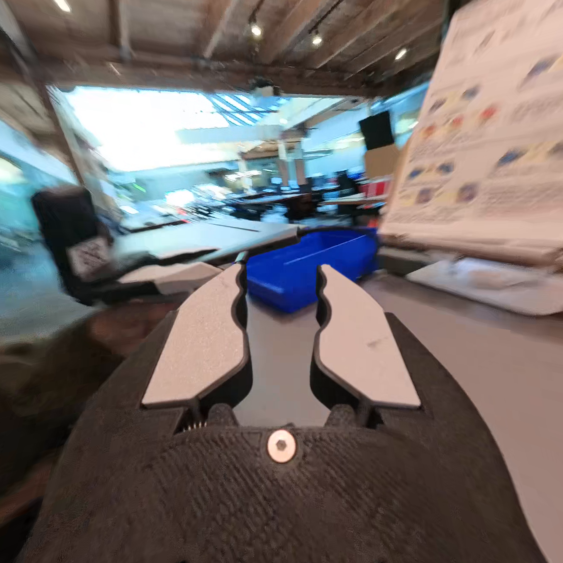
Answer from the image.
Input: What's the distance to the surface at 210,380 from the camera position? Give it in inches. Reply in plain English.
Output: About 2.6 inches.
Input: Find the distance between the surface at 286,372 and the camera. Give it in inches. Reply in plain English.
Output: Its depth is about 12.0 inches.
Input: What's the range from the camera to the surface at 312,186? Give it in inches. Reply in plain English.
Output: About 158.6 inches.
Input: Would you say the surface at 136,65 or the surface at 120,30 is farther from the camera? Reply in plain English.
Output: That's the surface at 136,65.
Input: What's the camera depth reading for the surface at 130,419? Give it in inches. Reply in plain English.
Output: 2.3 inches.
